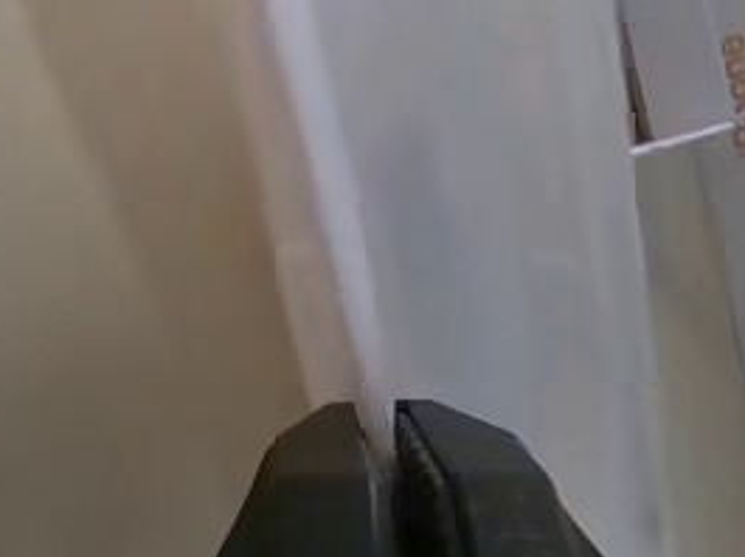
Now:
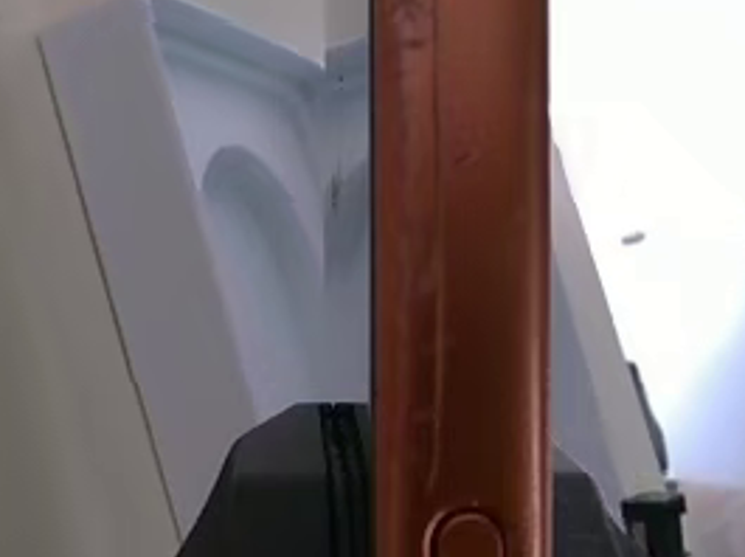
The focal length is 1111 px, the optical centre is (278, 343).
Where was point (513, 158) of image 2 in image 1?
moved
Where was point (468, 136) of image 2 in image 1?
moved
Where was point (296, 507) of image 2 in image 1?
on the gripper
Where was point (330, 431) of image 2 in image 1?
on the gripper
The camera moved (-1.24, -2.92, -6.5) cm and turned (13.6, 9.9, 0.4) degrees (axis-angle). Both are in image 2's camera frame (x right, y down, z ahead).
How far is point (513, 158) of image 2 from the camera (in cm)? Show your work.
Same point in image 1: it moved, so can't triangulate
Depth: about 5.9 cm
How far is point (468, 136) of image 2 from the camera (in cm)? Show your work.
Same point in image 1: it moved, so can't triangulate
Depth: about 5.9 cm
